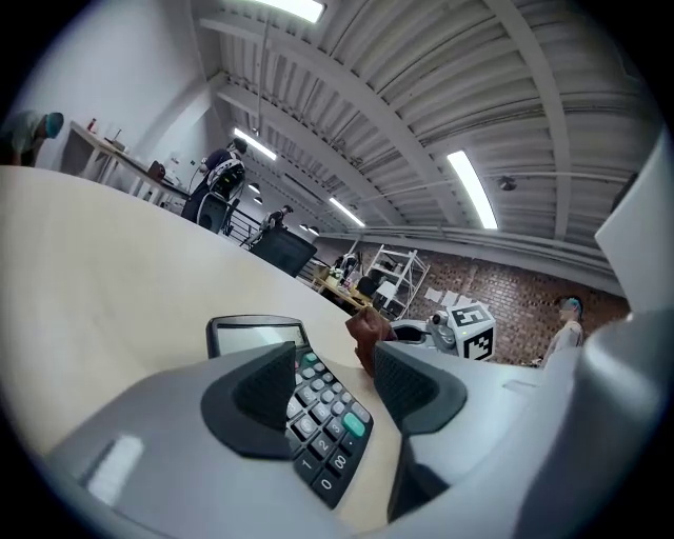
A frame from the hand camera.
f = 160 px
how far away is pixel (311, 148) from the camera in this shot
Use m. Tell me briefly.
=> The camera is separated from pixel (311, 148) by 2.8 m.
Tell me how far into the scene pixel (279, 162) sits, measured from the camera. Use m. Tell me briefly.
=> The z-distance from the camera to pixel (279, 162) is 4.1 m.
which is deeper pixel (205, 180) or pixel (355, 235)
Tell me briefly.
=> Between pixel (355, 235) and pixel (205, 180), the one that lies farther from the camera is pixel (355, 235).
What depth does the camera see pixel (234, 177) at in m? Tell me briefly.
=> The distance between the lens and pixel (234, 177) is 1.4 m.
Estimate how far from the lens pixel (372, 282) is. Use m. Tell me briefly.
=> In camera coordinates, pixel (372, 282) has a depth of 2.3 m.
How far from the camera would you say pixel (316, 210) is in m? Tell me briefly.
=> Relative to the camera, pixel (316, 210) sits at a depth of 5.0 m.
